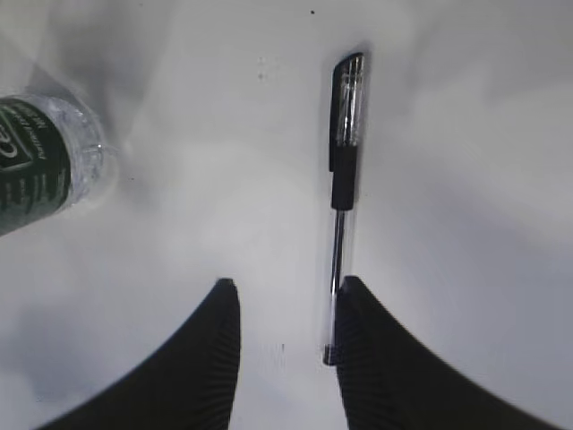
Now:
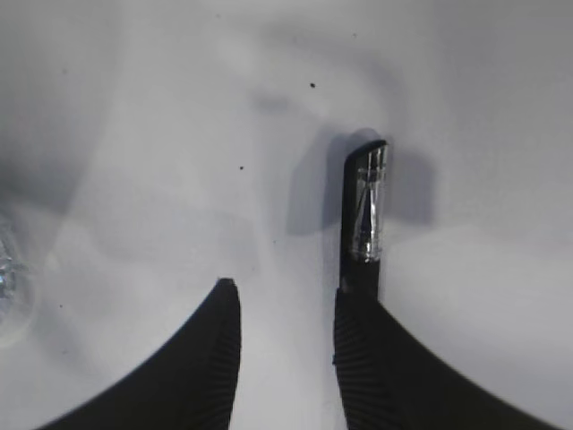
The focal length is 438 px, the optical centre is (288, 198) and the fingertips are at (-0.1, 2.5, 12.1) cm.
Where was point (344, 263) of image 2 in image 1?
[331, 148]
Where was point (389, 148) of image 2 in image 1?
[366, 56]
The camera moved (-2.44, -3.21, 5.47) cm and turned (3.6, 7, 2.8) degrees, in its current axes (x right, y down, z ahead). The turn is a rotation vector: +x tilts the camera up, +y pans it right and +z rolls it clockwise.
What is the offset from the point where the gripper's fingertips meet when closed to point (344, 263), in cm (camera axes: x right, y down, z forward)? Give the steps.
Same point in image 1: (331, 148)
Lens distortion: small
Corrected for the turn = (331, 148) rotated by (-3.6, -7, -2.8) degrees = (275, 175)
Disparity in y = 175 − 263 = -88 px
Pixels from centre = 175 − 198 = -23 px
Depth = (focal length × move down − pixels from centre × move ahead) / disparity = (438 × (-3.21) − (-23) × 5.47) / (-88) = (-1405.98 − (-125.81)) / (-88) = -1280.17 / (-88) = 14.5 cm
Right of the camera = (x − centre x) × depth / focal length = (344 − 288) × 14.5 / 438 = 1.9 cm
Down from the camera = (y − centre y) × depth / focal length = (263 − 198) × 14.5 / 438 = 2.2 cm
From the fingertips = (right, down, depth) − fingertips = (1.9, 2.2, 14.5) − (-0.1, 2.5, 12.1) = (2.0, -0.3, 2.4) cm
Between the fingers? no
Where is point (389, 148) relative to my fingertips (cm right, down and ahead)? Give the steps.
Same point in image 1: (366, 56)
Lens distortion: small
Corrected for the turn = (366, 56) rotated by (-3.6, -7, -2.8) degrees = (305, 85)
Disparity in x = 305 − 389 = -84 px
Pixels from centre = 305 − 288 = 17 px
Depth = (focal length × move right − pixels from centre × move ahead) / disparity = (438 × (-2.44) − 17 × 5.47) / (-84) = (-1068.72 − 92.99) / (-84) = -1161.71 / (-84) = 13.8 cm
Right of the camera = (x − centre x) × depth / focal length = (389 − 288) × 13.8 / 438 = 3.2 cm
Down from the camera = (y − centre y) × depth / focal length = (148 − 198) × 13.8 / 438 = -1.6 cm
From the fingertips = (right, down, depth) − fingertips = (3.2, -1.6, 13.8) − (-0.1, 2.5, 12.1) = (3.3, -4.1, 1.7) cm
Between the fingers? no
